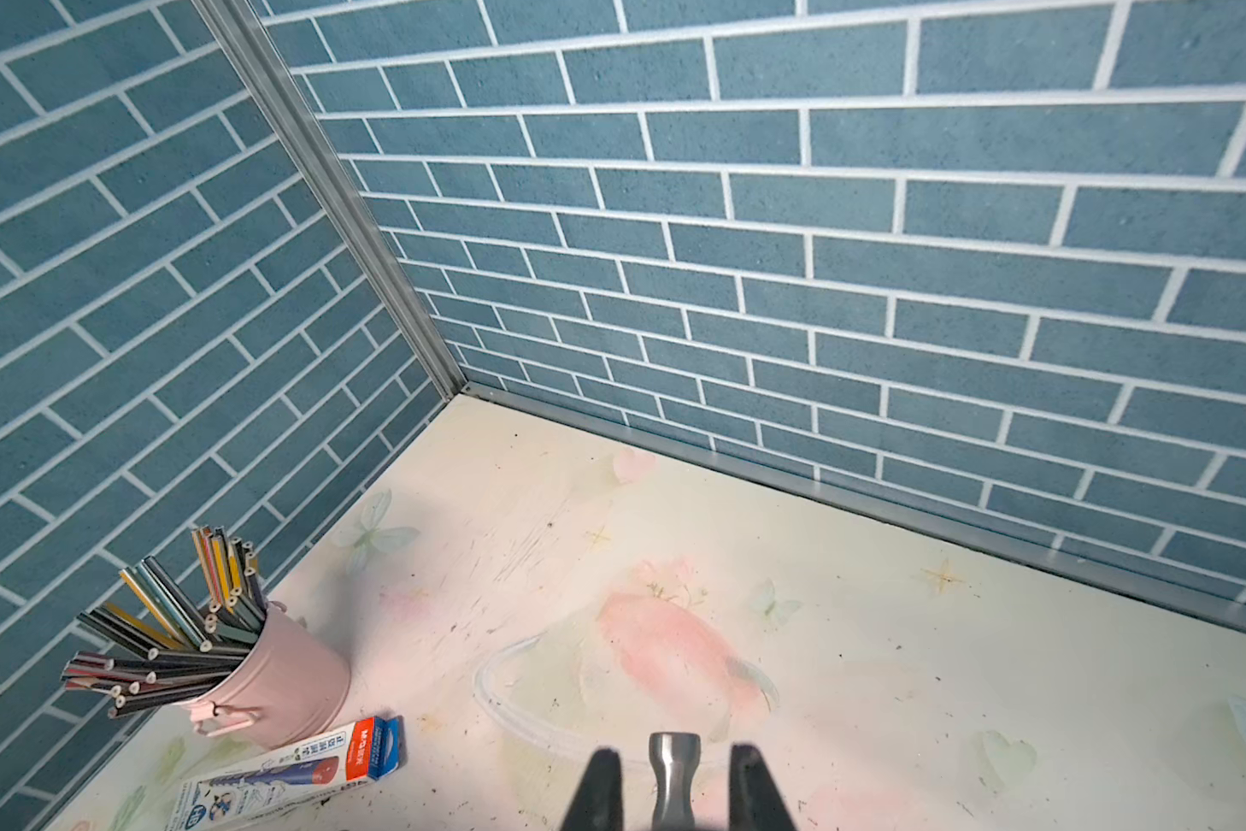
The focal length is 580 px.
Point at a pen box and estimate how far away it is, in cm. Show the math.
Pixel: (349, 756)
Edge pixels: (169, 818), (399, 739)
Apparent size = √((399 - 169)² + (818 - 739)²) = 243 px
True size ≈ 20.7 cm
Distance = focal length × true size / apparent size = 580 × 20.7 / 243 = 49.4 cm
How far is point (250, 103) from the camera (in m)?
0.597
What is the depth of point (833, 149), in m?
0.375
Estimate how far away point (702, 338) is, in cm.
55.7
